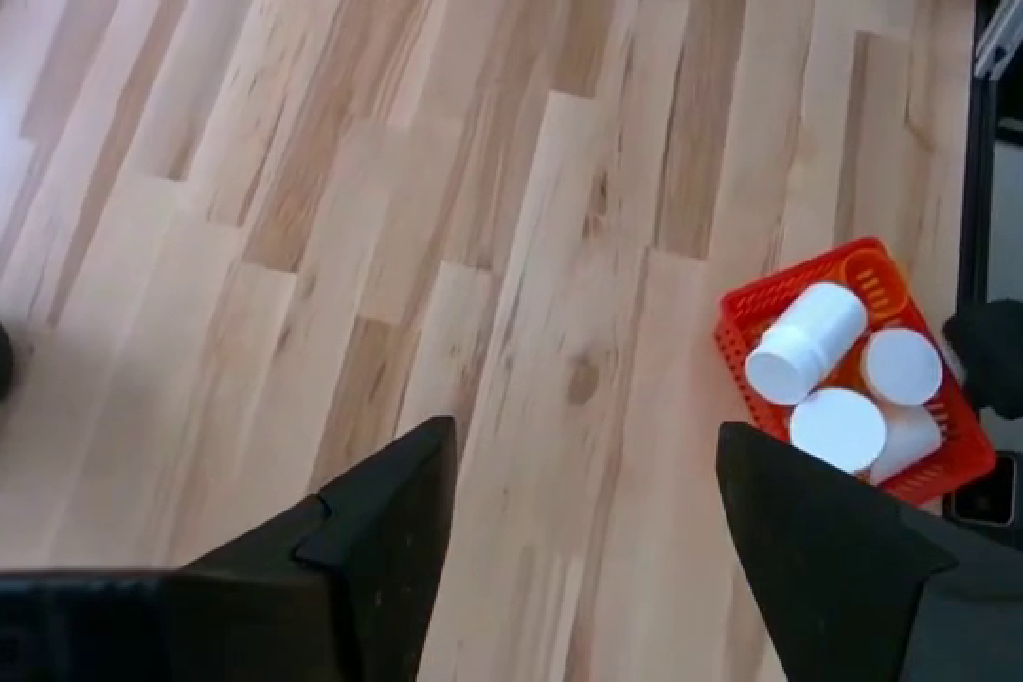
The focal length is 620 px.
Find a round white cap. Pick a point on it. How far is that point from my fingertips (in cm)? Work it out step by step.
Where the fingertips would meet: at (596, 454), depth ≈ 11.0 cm
Round white cap: at (836, 423), depth ≈ 31.5 cm
Ahead = object depth - fingertip depth = 31.5 - 11.0 = 20.5 cm
Right of the fingertips ≈ 14.3 cm
Down from the fingertips ≈ 2.0 cm
Straight-line distance = √(ahead² + right² + down²) = √(20.5² + 14.3² + 2.0²) = 25.1 cm
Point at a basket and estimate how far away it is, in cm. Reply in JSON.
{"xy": [859, 266], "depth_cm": 37.0}
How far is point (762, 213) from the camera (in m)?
0.436
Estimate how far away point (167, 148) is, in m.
0.409
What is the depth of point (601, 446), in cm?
39.3
